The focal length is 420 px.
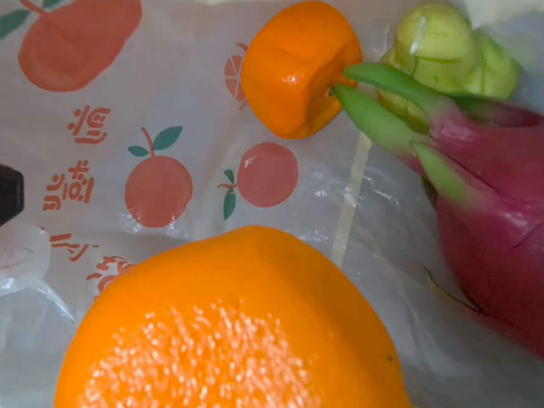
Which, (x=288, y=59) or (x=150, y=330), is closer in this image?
(x=150, y=330)

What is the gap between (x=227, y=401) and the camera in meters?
0.06

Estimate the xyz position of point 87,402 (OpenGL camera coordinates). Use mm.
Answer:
(-29, -29, -61)

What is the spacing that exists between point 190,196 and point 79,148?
8.1cm

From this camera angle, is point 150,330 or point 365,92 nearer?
point 150,330

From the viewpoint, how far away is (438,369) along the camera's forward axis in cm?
23.0

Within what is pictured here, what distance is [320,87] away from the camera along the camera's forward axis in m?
0.25

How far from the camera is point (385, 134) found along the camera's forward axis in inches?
8.79

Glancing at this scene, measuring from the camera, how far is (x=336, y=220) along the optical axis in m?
0.27

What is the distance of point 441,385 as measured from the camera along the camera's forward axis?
227 millimetres

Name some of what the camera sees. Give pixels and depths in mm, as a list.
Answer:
- pink dragon fruit (527, 218): 172 mm
- orange (232, 405): 63 mm

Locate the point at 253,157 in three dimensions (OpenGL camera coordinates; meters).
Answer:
(-0.015, 0.031, -0.294)

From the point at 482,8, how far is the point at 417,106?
0.359 ft

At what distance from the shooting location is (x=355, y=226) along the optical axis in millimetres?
265

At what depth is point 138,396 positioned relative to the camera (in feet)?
0.20

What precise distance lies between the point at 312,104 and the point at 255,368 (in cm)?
20.5

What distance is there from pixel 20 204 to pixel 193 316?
120 millimetres

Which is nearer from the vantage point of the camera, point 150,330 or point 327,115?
point 150,330
